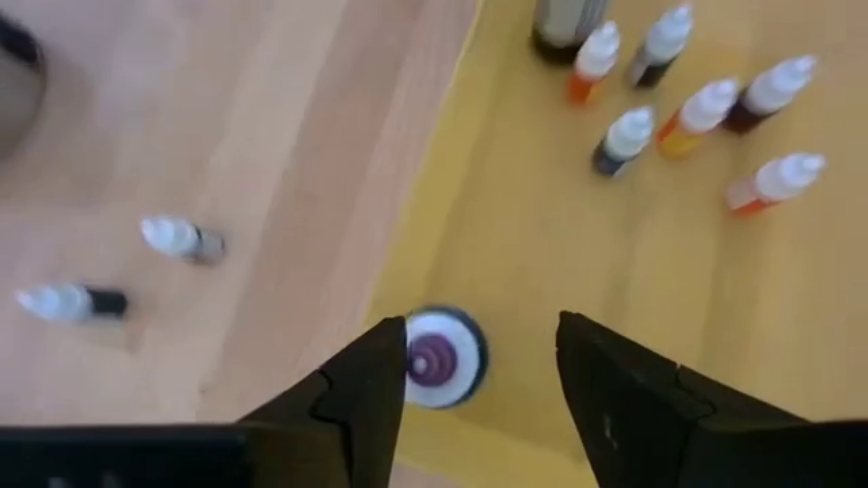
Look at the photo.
If the small bottle seen at x=776, y=87 and the pale whitish cap seen at x=167, y=231 traded places in a tray, with the pale whitish cap seen at x=167, y=231 moving to where the small bottle seen at x=776, y=87 is, which way in the image would the pale whitish cap seen at x=167, y=231 move, left or right?
right

With a barrier placed midway between the small bottle seen at x=776, y=87 and the white cap seen at x=598, y=53, which side of it in the image, left or right, would the arm reach to grab the small bottle seen at x=776, y=87?
right

Is a leftward move in the image the correct choice for getting from the white cap seen at x=598, y=53 to the pale whitish cap seen at x=167, y=231?
yes

